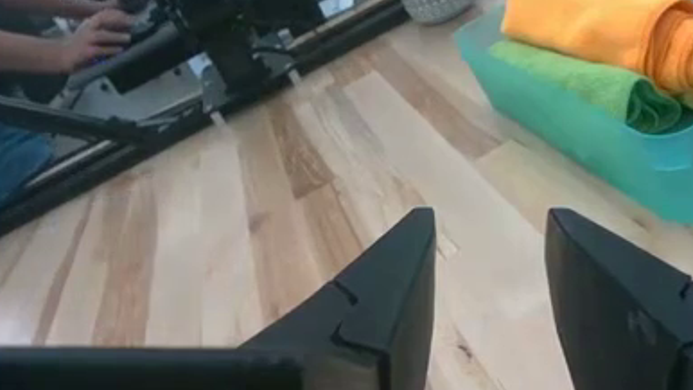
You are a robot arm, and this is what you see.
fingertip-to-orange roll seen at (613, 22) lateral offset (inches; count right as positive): 4
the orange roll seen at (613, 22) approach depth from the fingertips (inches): 11
